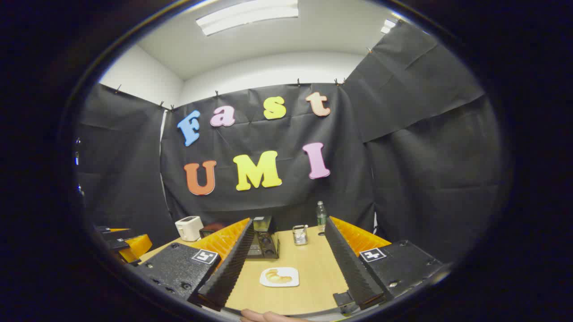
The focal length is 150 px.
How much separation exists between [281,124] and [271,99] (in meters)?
0.31

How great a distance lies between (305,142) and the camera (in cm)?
110.9

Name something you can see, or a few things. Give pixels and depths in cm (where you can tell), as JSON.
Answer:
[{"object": "white plate", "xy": [279, 277]}, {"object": "oven", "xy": [264, 243], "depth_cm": 49.7}]

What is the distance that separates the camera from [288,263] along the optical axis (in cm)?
47.5

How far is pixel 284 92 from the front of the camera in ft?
3.86

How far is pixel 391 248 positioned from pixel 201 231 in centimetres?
69.5

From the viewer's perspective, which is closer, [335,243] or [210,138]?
[335,243]

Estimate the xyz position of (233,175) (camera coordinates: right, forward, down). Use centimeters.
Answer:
(-41.5, 103.5, 9.2)

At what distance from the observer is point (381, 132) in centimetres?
83.1

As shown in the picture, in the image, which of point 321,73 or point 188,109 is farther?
point 321,73

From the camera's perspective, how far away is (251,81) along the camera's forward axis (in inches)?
61.94

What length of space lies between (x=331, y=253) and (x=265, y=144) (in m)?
0.95

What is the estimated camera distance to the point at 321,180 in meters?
1.04

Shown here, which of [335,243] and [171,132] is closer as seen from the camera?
[335,243]

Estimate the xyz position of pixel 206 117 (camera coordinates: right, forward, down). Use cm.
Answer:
(-75.4, 110.6, -49.5)

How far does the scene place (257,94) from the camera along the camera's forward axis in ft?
3.83

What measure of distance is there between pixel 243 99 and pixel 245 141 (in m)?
0.49

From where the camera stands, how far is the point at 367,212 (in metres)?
0.97
